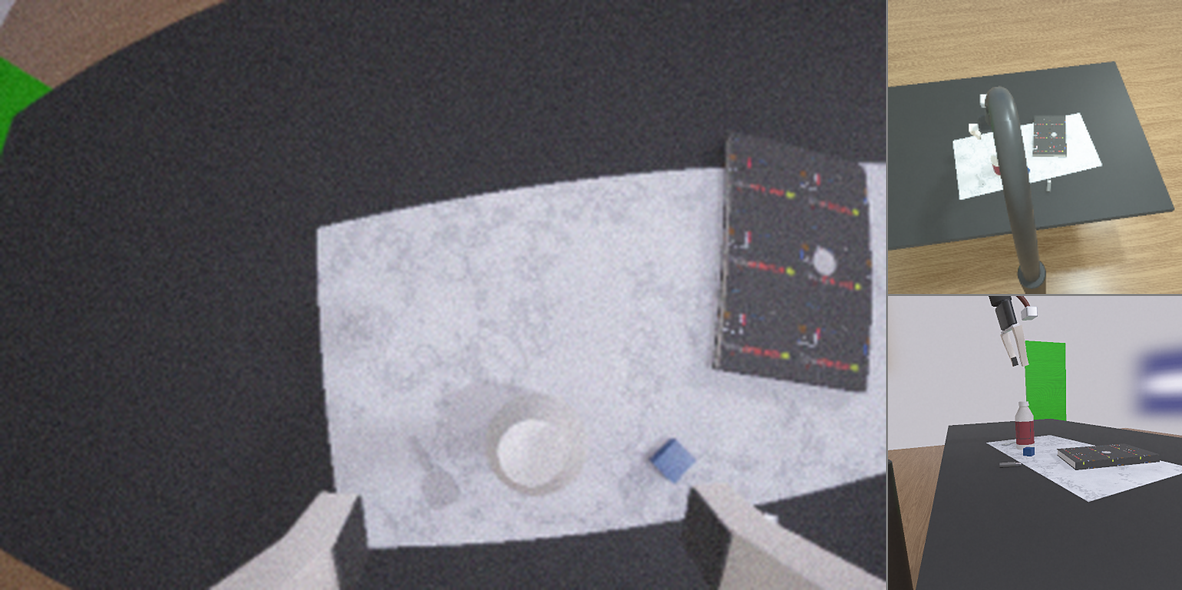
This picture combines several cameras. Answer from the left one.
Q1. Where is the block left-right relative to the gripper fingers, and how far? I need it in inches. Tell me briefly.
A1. Looks like 4.7in to the right.

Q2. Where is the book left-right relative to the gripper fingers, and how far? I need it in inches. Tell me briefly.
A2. Looks like 8.3in to the right.

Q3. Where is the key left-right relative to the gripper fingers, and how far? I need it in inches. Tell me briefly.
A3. Looks like 2.0in to the left.

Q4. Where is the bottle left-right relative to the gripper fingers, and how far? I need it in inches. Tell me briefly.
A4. Looks like 0.5in to the right.

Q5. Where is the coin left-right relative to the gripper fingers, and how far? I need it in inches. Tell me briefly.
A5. Looks like 9.9in to the right.

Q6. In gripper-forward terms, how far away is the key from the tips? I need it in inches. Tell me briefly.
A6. Close to 9.0in.

